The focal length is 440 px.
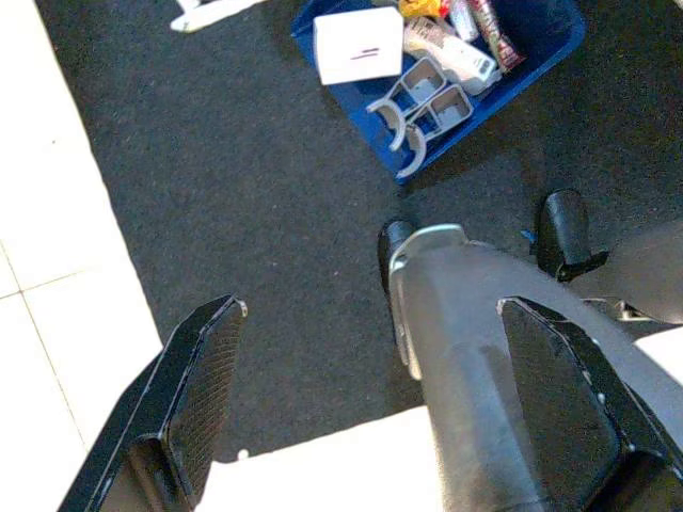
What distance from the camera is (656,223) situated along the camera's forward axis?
63.3 centimetres

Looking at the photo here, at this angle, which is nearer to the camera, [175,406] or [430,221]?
[175,406]

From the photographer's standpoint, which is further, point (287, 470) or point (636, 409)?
point (287, 470)

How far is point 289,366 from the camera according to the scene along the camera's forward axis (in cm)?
67.3

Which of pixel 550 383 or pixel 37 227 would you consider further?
pixel 37 227

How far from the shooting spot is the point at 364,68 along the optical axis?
1.793 ft

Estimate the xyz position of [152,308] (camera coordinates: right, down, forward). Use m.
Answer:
(-0.296, 0.080, 0.669)

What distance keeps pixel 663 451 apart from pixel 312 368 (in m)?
0.63

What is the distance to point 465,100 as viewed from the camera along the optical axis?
1.908 ft

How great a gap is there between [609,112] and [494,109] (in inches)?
7.91

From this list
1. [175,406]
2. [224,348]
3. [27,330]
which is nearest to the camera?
[175,406]

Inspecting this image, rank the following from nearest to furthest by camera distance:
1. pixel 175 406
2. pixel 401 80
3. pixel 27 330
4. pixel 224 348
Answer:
pixel 175 406
pixel 224 348
pixel 401 80
pixel 27 330

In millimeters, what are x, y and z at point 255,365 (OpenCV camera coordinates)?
(-138, 168, 674)

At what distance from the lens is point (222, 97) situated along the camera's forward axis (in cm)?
62.6

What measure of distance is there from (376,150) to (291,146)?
0.400 ft

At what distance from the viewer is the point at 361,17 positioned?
52.1cm

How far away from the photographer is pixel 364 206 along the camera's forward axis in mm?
640

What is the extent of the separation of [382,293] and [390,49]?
0.33 m

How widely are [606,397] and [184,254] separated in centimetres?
64.9

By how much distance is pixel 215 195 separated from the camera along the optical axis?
0.64 m

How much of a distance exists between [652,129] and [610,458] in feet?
2.35

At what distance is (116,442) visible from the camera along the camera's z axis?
6.5 centimetres

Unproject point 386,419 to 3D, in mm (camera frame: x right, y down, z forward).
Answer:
(68, 263, 700)
